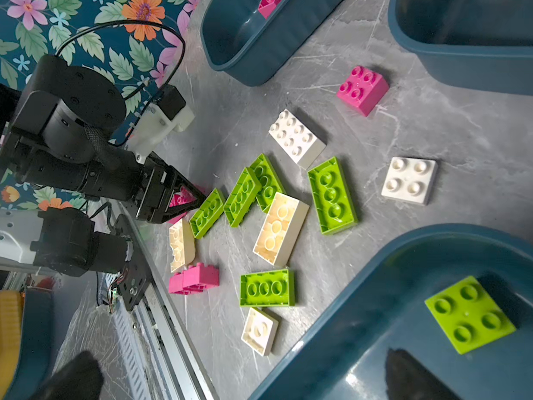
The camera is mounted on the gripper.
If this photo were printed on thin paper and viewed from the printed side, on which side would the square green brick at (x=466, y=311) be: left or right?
right
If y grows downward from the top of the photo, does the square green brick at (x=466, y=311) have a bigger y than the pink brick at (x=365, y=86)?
yes
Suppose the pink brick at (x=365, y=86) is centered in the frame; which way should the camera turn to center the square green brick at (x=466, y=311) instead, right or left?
right
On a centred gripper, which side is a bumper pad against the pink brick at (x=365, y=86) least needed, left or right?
left
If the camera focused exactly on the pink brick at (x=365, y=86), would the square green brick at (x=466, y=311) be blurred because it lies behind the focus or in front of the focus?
in front of the focus
